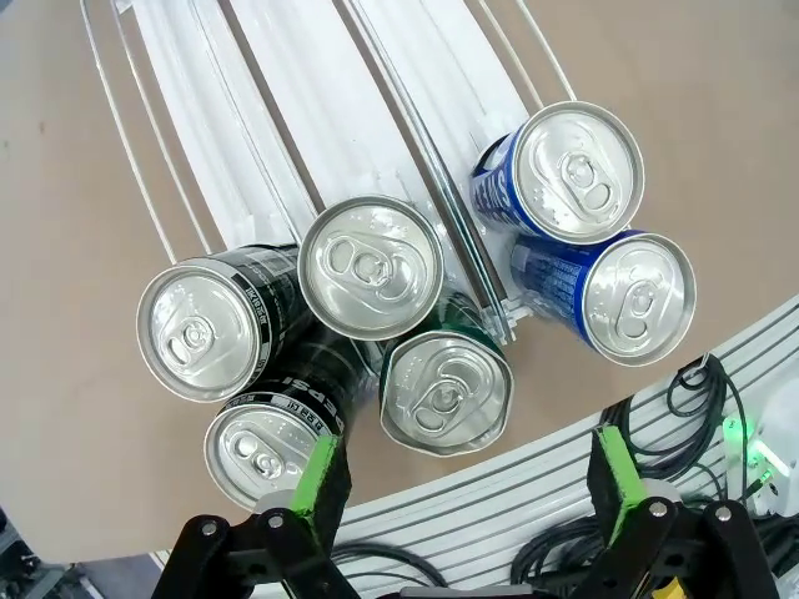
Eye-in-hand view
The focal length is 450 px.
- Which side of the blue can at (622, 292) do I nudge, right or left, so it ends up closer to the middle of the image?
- Right
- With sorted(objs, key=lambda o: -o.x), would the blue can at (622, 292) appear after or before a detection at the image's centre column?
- Before
